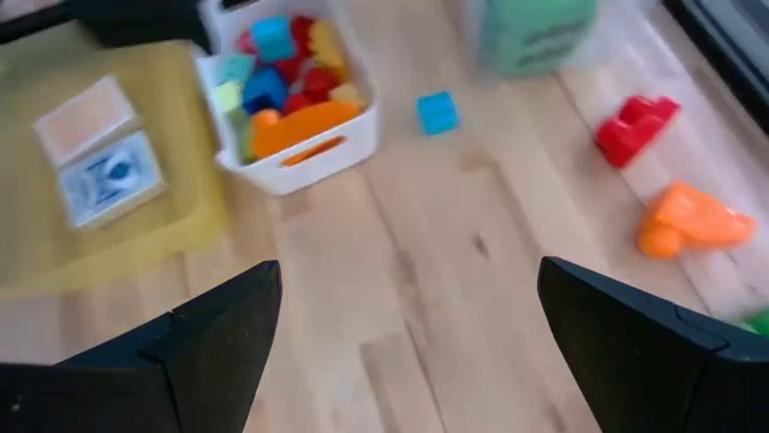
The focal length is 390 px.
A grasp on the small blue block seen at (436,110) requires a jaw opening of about 3.5 centimeters.
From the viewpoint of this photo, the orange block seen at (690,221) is 30.0 centimeters away.
